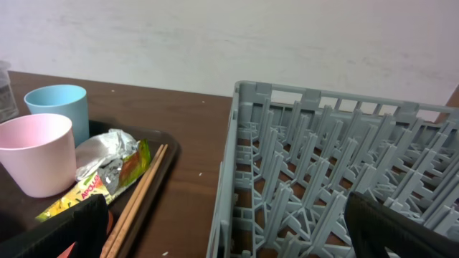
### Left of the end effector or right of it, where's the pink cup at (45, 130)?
left

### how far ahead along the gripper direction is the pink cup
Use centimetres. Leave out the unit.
18.6

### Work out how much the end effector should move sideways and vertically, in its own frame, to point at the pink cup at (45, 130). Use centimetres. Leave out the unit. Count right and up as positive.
(-22.7, -5.0)

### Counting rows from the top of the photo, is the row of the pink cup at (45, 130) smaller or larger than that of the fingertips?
smaller

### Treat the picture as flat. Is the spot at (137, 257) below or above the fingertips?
below

